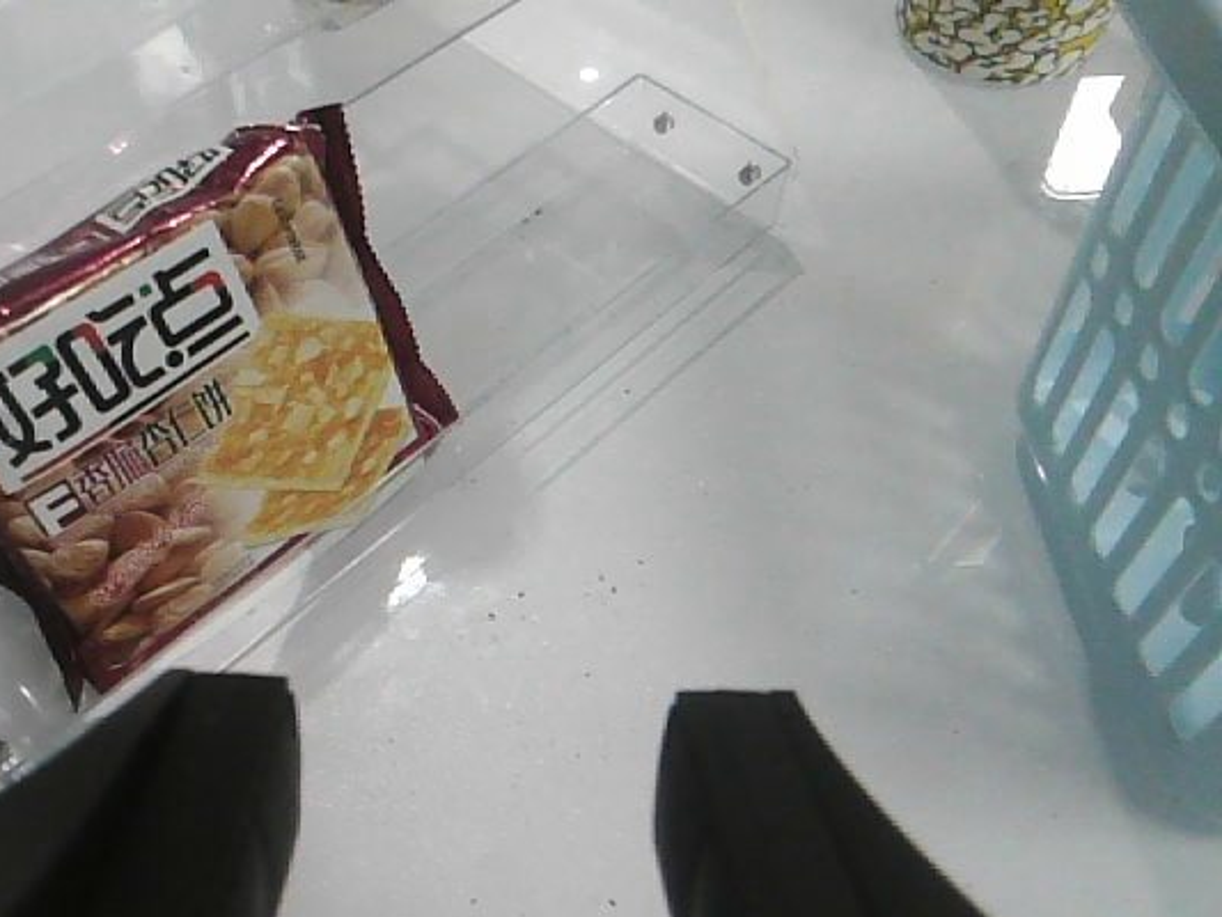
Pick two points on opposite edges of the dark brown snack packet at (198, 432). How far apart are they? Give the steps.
Real size ≈ 11.5 cm
Edge pixels: (70, 229), (280, 560)
Size in the image = √((280 − 70)² + (560 − 229)²) = 392 px
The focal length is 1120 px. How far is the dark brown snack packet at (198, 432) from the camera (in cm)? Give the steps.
Distance from the camera = focal length × real size / size in the image = 1120 × 11.5 / 392 = 32.9 cm
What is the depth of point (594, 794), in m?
0.330
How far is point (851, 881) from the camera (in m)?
0.085
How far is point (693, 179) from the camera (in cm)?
47.4
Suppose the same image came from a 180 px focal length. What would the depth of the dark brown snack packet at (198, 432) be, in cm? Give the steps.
Distance from the camera = focal length × real size / size in the image = 180 × 11.5 / 392 = 5.3 cm
